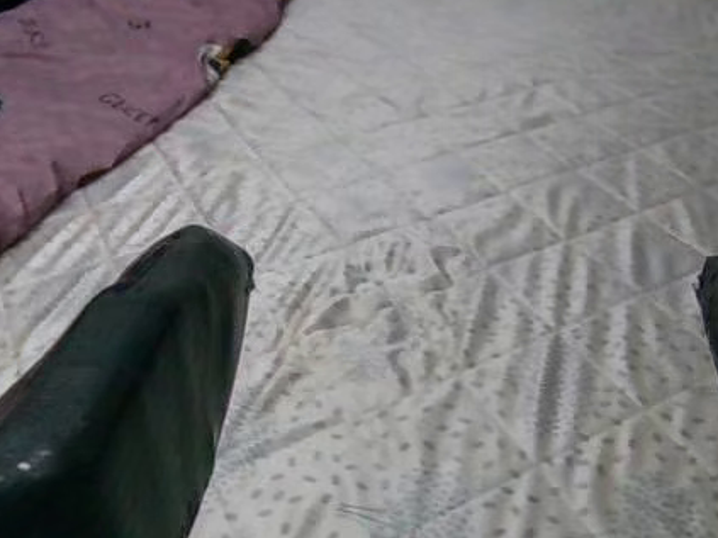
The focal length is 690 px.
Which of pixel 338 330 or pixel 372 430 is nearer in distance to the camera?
pixel 372 430

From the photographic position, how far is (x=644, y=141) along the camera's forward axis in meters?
0.786

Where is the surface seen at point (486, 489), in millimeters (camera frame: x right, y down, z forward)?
(84, 146, 457)

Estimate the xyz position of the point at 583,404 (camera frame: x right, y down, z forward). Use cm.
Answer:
(16.6, 10.1, 50.3)

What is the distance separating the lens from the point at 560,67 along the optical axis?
0.949 metres

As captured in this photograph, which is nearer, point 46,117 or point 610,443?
point 610,443

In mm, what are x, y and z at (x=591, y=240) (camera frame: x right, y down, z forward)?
(225, -28, 649)

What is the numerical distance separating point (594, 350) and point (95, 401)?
528 millimetres

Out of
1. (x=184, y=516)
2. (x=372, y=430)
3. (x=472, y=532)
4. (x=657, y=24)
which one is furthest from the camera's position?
(x=657, y=24)

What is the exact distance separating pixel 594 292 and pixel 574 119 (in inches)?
12.67

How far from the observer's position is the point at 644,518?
432 mm

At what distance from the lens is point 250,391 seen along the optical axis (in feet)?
1.761

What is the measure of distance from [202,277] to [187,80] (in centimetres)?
90.5

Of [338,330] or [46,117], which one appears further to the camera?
[46,117]

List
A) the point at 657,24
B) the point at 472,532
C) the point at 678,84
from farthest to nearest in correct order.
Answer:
the point at 657,24, the point at 678,84, the point at 472,532

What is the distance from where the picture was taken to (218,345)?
89 mm

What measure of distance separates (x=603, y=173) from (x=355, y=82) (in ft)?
1.228

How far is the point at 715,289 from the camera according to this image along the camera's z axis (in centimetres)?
9.6

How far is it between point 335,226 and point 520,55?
478 mm

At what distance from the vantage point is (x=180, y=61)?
3.140 ft

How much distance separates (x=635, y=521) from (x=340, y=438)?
0.668ft

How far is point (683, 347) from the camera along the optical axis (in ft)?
1.766

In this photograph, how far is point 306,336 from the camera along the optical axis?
0.577 metres
